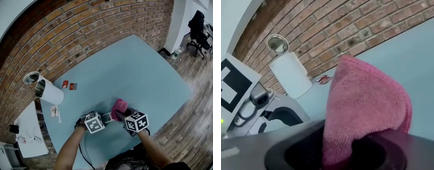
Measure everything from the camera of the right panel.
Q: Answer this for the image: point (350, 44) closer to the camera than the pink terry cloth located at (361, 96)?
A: Nope
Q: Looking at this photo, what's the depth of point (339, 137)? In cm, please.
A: Around 7.6 centimeters
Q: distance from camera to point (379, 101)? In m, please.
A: Around 0.084 meters
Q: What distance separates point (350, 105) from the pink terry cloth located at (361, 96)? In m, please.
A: Around 0.013 meters
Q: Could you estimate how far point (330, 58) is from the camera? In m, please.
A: Around 0.633 meters
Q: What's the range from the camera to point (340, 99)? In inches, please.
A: Around 3.9 inches
